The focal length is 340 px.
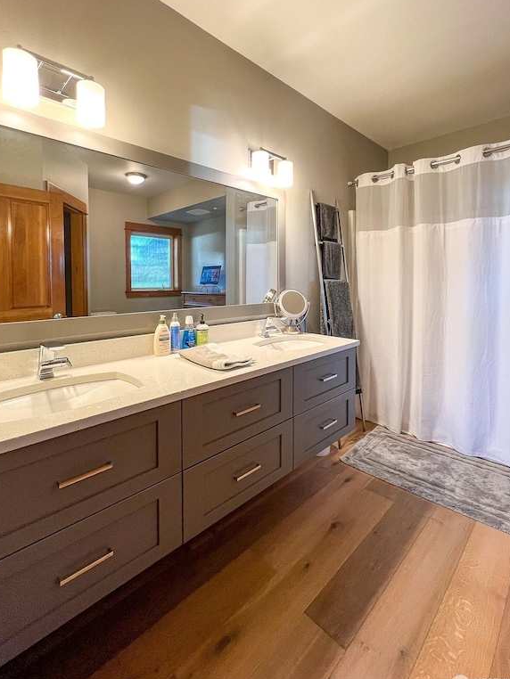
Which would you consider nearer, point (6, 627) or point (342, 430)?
point (6, 627)

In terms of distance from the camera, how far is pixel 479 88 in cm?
213

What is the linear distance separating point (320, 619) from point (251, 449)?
0.59 metres

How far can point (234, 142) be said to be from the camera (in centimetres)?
185

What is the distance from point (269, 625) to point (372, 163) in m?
3.21

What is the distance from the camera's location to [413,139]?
9.34ft

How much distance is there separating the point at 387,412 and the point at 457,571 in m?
1.30

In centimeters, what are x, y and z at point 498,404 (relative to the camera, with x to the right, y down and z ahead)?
(154, 41, 213)

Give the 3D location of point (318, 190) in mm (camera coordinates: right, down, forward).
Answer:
(468, -1096, 2427)

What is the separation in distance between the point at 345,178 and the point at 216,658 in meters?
2.88

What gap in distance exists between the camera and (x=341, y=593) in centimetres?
128

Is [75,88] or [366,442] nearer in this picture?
[75,88]

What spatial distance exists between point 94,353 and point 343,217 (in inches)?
85.5

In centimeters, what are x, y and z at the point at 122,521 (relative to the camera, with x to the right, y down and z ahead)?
(-38, 52, 99)

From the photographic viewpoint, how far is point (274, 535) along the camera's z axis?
157cm

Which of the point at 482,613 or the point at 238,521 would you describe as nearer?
the point at 482,613

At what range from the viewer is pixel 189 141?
1.65m

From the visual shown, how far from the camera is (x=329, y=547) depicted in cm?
150

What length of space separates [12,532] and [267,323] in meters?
1.49

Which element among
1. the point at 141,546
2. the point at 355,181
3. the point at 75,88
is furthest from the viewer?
the point at 355,181

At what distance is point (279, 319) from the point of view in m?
2.14

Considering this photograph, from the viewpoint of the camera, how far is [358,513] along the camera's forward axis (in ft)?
5.61

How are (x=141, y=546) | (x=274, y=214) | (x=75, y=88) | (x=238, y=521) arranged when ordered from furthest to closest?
(x=274, y=214) → (x=238, y=521) → (x=75, y=88) → (x=141, y=546)
